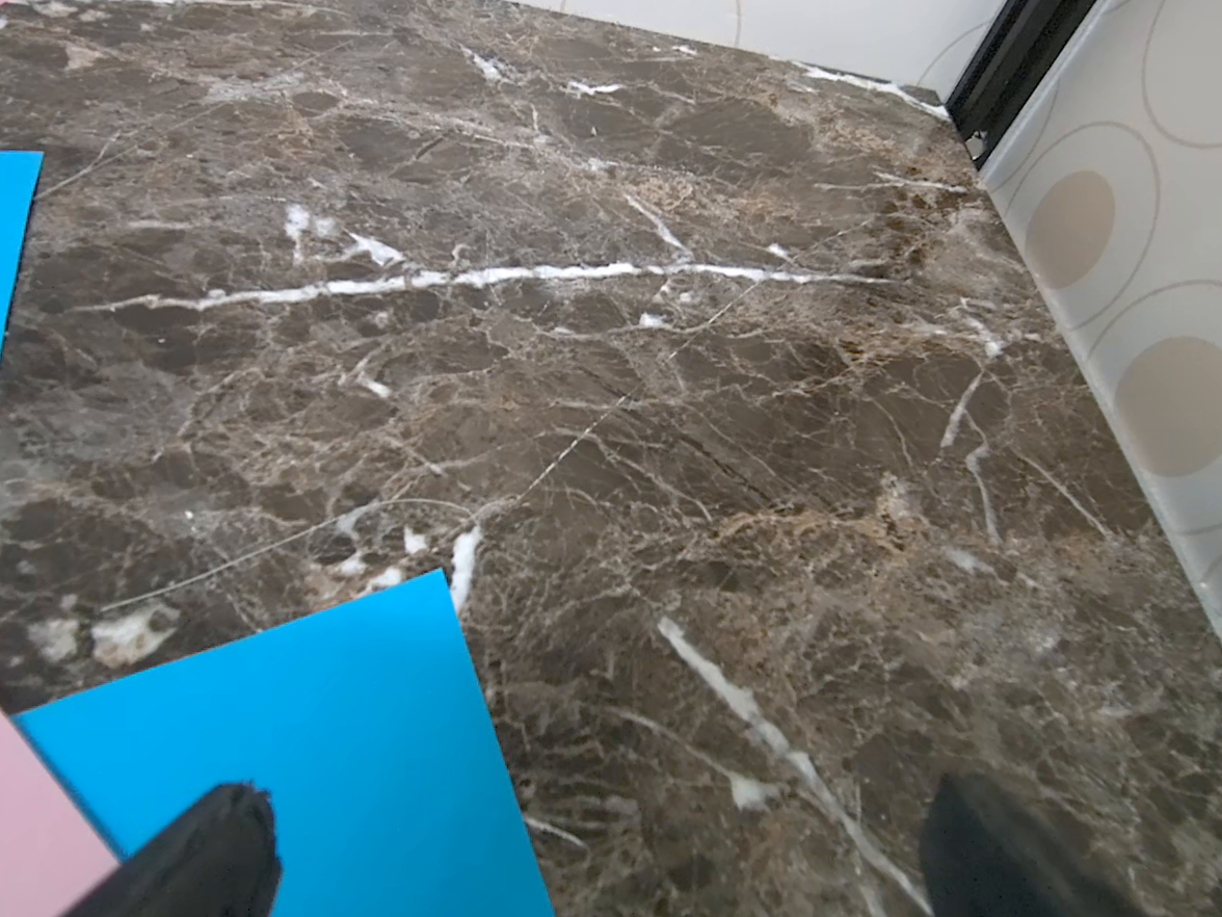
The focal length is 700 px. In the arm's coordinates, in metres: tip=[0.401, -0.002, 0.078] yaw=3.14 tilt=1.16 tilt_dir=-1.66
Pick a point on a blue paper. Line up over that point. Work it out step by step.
Blue paper: pixel (337, 712)
Going straight down, the gripper lands at: (535, 891)
Error right in the image ≈ -0.047 m
Error up in the image ≈ 0.030 m
Image right, in the arm's axes = (cos(yaw), sin(yaw)) = (cos(3.14), sin(3.14)) = (-1.000, 0.002)
Image up, in the arm's axes = (-sin(yaw), cos(yaw)) = (-0.002, -1.000)
Move = error right · image right + error up · image up = -0.047 · (-1.000, 0.002) + 0.030 · (-0.002, -1.000) = (0.047, -0.030) m
New position = tip + move = (0.401, -0.002) + (0.047, -0.030) = (0.448, -0.032) m
Distance to move = √(0.047² + (-0.030)²) = 0.056 m
Lined up to begin with (within 0.02 m)? 0.056 ≥ 0.02, so no
